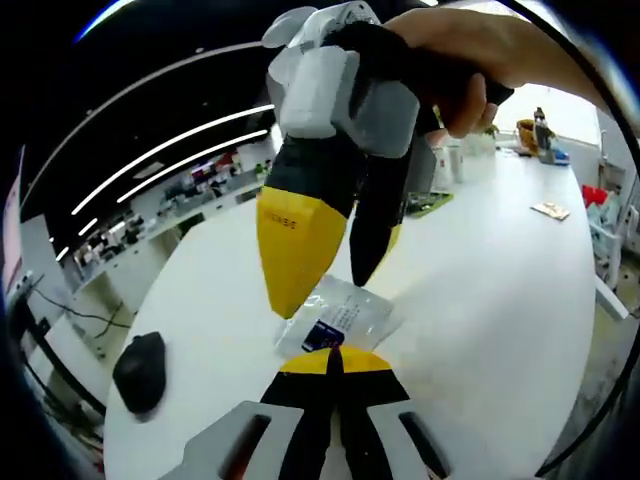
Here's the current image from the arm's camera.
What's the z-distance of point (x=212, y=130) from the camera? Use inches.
146.8 inches.
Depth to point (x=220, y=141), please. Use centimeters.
392.6 centimeters.
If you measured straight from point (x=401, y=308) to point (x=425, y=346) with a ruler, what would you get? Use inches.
1.5 inches.
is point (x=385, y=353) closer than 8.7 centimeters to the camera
No.
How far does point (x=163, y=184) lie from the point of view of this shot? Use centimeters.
353.7 centimeters.
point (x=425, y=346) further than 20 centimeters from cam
No.
